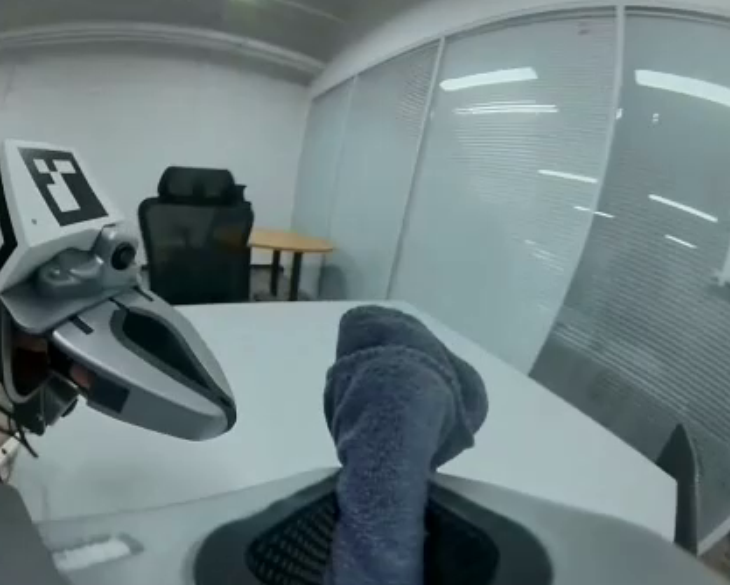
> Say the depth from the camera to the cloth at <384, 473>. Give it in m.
0.07
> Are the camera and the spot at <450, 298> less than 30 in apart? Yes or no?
No.
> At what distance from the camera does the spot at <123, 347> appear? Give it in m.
0.11
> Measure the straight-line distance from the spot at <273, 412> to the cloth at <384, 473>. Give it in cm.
34
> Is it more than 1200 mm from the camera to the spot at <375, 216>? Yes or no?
Yes.
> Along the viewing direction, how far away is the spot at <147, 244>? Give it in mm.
983
